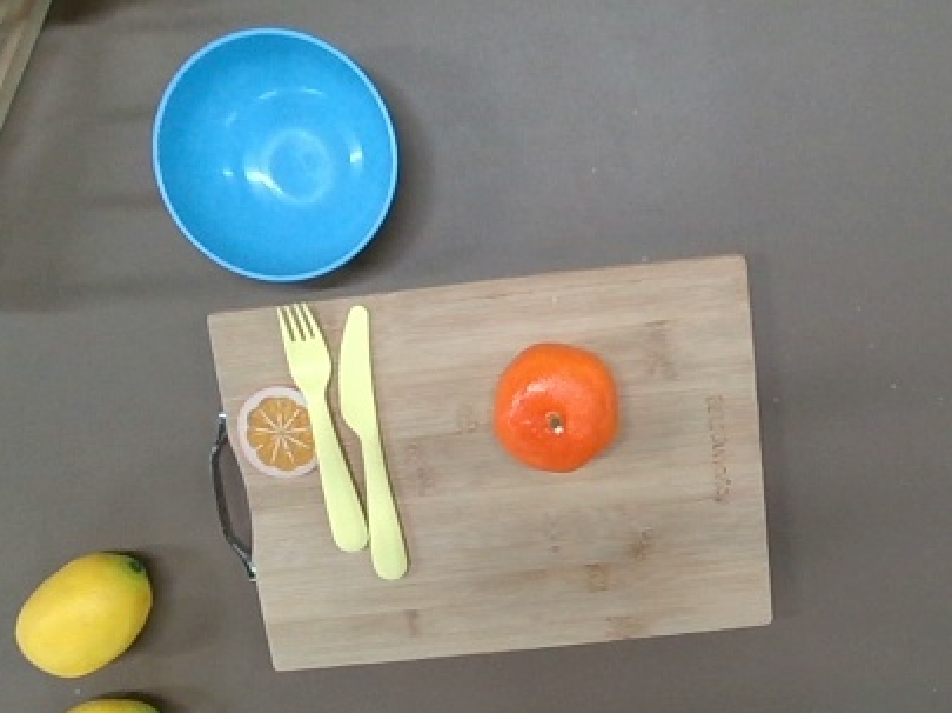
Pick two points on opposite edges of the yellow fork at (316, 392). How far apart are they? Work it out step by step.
True size ≈ 15.9 cm
Edges: (293, 304), (359, 552)
Apparent size = √((359 − 293)² + (552 − 304)²) = 257 px
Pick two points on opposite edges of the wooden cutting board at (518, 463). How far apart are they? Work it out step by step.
True size ≈ 32.1 cm
Edges: (247, 490), (760, 439)
Apparent size = √((760 − 247)² + (490 − 439)²) = 516 px
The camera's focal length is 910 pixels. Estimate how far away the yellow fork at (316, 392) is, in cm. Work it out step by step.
Distance = focal length × true size / apparent size = 910 × 15.9 / 257 = 56.3 cm
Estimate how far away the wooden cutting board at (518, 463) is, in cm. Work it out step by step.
Distance = focal length × true size / apparent size = 910 × 32.1 / 516 = 56.6 cm
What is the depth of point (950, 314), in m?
0.562
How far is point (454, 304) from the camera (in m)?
0.549
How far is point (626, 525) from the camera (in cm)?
57.3
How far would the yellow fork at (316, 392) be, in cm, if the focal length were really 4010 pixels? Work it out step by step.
Distance = focal length × true size / apparent size = 4010 × 15.9 / 257 = 248.1 cm
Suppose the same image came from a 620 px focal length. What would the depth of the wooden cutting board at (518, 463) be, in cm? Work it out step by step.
Distance = focal length × true size / apparent size = 620 × 32.1 / 516 = 38.6 cm
